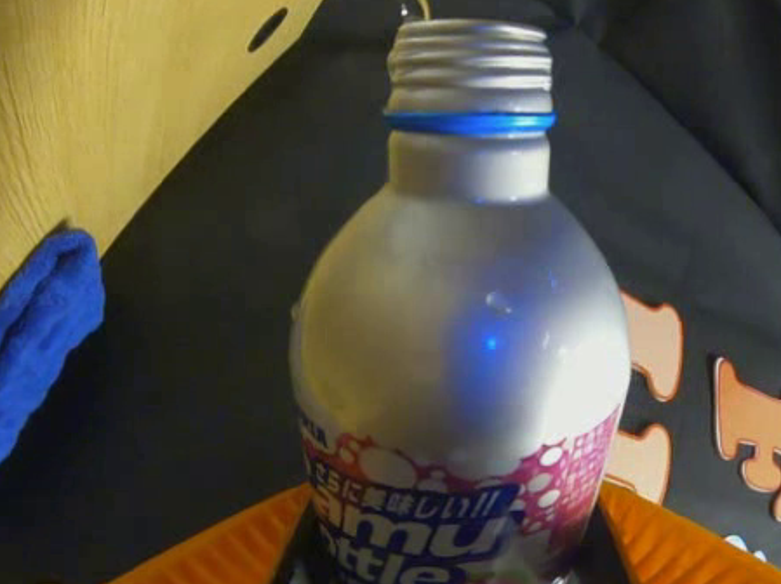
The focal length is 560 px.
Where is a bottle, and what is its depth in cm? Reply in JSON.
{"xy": [460, 317], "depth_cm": 7.8}
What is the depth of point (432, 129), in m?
0.084
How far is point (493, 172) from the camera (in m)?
0.085
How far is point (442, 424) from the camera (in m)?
0.077
